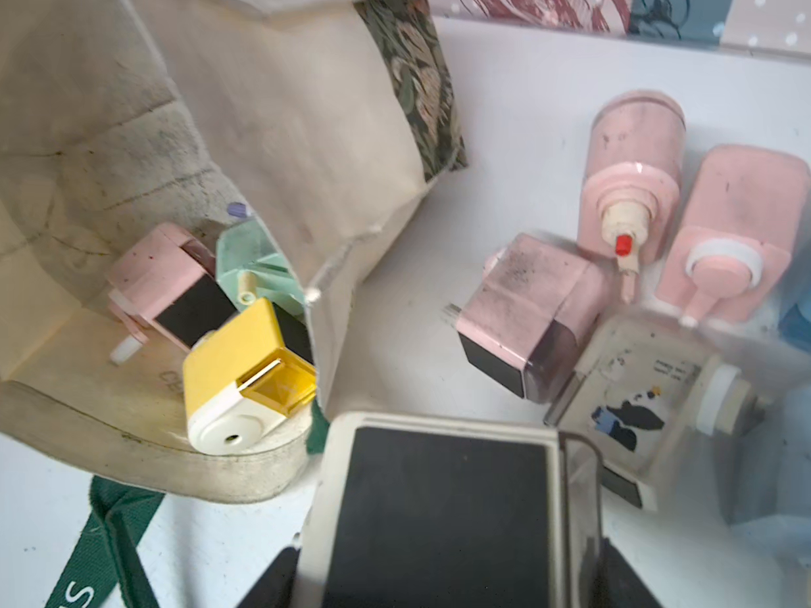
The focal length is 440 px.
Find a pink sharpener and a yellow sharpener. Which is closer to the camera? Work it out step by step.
Pink sharpener: pixel (729, 259), depth ≈ 23.0 cm
Yellow sharpener: pixel (250, 365), depth ≈ 25.5 cm
Depths: 23.0 < 25.5
Closer to the camera: pink sharpener
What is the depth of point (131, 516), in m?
0.290
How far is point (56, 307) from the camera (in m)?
0.320
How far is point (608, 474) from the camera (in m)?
0.222
